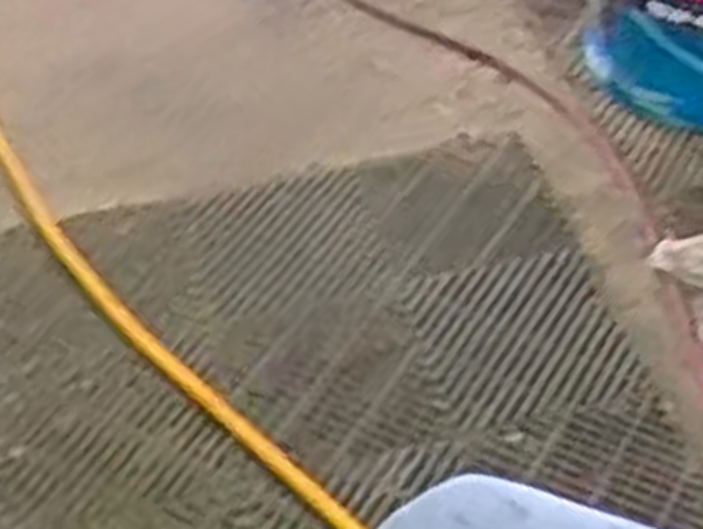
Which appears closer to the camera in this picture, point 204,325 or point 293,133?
point 204,325

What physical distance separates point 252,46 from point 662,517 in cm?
81.7

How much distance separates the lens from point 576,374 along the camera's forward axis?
128.3cm

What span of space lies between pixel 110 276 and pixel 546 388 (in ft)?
1.539

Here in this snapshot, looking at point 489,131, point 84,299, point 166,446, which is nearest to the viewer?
point 166,446

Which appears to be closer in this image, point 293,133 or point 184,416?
point 184,416

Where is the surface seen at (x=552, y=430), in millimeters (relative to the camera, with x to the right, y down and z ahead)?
(190, 156, 1243)

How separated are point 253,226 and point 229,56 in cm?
30.1

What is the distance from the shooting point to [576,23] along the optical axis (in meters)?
1.664

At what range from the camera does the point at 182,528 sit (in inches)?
46.22

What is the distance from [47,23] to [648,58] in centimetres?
75.9

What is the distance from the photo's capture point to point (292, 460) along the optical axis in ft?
3.989

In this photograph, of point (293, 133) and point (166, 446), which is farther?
point (293, 133)

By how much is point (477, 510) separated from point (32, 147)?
1.068m

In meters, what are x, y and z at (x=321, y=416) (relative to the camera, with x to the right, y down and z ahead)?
(-0.027, 0.143, 1.261)

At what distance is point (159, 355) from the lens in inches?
51.75

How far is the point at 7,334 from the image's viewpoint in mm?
1337

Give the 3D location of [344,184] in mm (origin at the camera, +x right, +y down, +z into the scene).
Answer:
(-8, -93, 1524)

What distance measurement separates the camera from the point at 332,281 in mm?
1375

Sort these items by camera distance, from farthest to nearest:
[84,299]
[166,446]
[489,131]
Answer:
[489,131], [84,299], [166,446]

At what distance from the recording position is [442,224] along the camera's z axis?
1443 mm

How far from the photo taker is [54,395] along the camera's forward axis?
4.221 feet

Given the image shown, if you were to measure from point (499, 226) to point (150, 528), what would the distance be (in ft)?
1.656
